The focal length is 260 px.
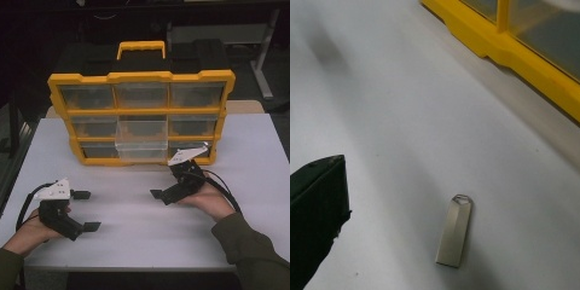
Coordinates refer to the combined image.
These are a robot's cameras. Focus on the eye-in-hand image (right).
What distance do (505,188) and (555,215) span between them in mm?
31

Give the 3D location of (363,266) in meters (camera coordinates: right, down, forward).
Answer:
(-0.039, 0.066, 0.143)

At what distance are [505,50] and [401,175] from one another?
11.8 centimetres

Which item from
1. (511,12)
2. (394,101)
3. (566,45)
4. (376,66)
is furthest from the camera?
(376,66)

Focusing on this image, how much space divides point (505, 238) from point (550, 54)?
0.12m

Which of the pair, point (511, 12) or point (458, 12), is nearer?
point (511, 12)

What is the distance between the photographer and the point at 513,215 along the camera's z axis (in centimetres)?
14.7

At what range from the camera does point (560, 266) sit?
0.13m

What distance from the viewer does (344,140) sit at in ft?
0.64

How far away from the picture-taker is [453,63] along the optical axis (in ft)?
0.75

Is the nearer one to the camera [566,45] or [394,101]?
[566,45]

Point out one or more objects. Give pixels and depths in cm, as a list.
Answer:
- small silver metal USB stick [454, 231]: 14.5 cm

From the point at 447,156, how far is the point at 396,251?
0.217ft

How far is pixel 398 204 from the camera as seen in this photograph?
0.16 meters

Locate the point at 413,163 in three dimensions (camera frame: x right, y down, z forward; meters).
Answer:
(-0.014, 0.012, 0.176)

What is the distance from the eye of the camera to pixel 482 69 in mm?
218

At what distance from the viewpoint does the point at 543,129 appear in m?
0.18

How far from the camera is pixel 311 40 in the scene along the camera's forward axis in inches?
10.88
